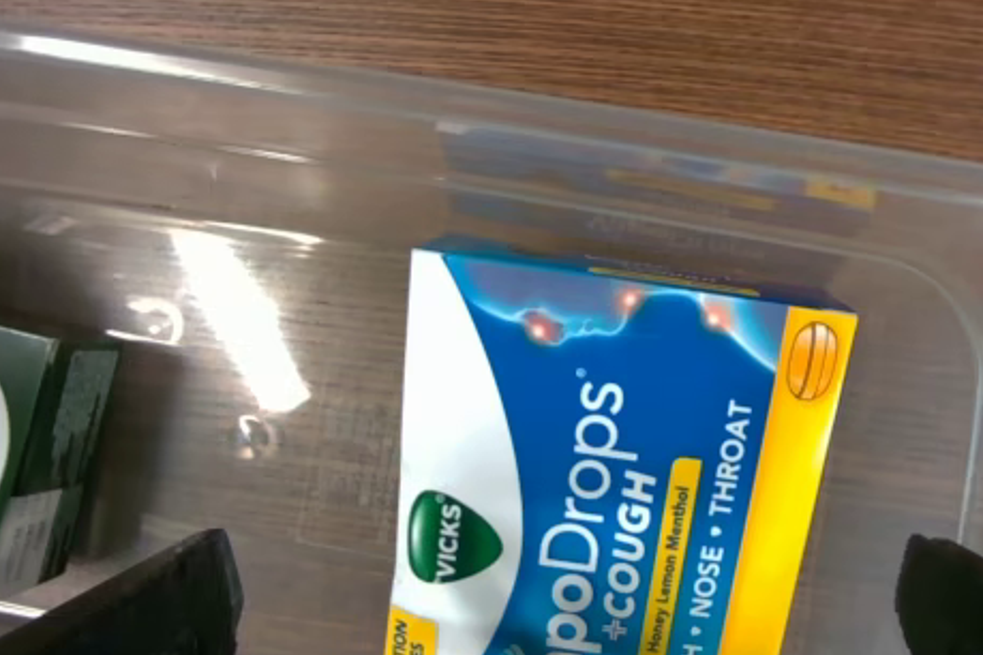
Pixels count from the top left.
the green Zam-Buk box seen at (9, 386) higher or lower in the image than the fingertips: higher
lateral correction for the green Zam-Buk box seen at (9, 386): left
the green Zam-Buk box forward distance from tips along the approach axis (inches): 2.5
